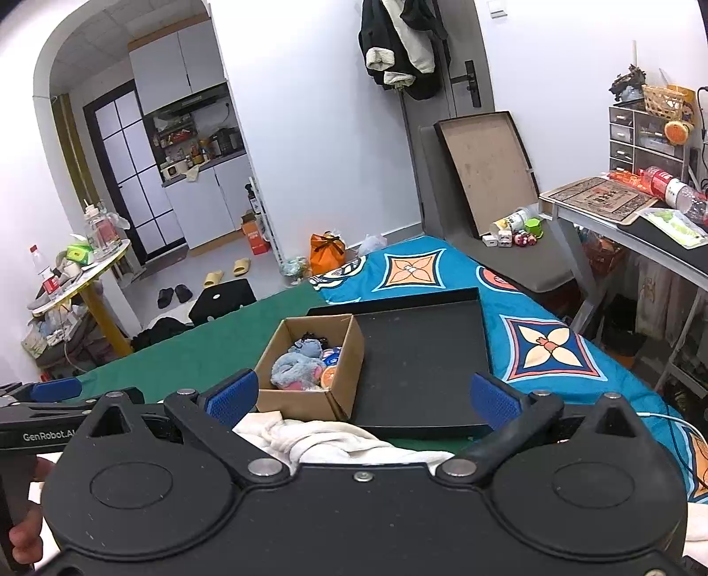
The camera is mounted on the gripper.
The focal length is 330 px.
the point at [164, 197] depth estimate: 108.8 in.
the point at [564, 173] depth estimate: 35.6 in.
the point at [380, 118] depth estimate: 65.5 in.
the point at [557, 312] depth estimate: 31.8 in.
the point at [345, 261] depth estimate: 68.8 in.
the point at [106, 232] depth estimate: 38.7 in.
